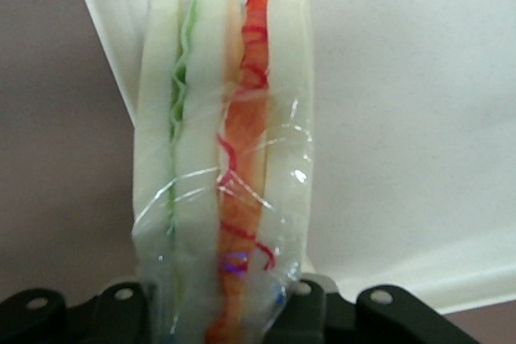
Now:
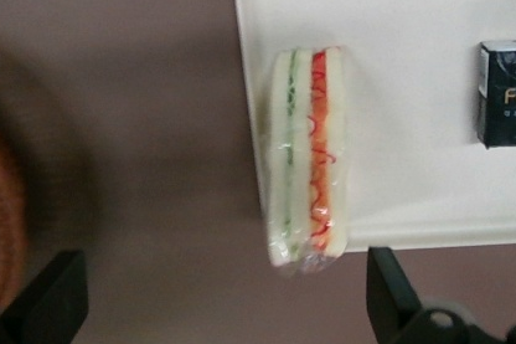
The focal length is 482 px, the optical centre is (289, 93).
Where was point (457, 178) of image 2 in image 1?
out of view
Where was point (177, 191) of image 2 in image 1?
[51, 274]
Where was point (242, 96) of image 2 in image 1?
[117, 91]
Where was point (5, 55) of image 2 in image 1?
out of view
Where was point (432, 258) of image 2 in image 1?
[506, 318]
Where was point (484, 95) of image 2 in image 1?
out of view
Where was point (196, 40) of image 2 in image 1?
[7, 0]
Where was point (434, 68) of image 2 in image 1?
out of view
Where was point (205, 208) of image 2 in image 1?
hidden
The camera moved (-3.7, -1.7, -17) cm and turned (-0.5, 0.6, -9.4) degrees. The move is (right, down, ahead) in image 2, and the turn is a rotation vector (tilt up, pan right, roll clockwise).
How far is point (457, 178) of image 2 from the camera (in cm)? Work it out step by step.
Match in image 1: out of view, so can't triangulate
Estimated depth ≈ 37.8 cm
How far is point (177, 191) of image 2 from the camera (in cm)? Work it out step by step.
Match in image 1: (51, 274)
Lens distortion: small
Corrected for the turn = (51, 274) rotated by (0.5, -0.6, 9.4) degrees = (19, 228)
Shift in x = 19 − 177 = -158 px
Pixels from centre = 19 − 289 = -270 px
Depth = (focal length × move right − pixels from centre × move ahead) / shift = (482 × (-3.7) − (-270) × (-17)) / (-158) = (-1783.4 − 4590) / (-158) = -6373.4 / (-158) = 40.3 cm
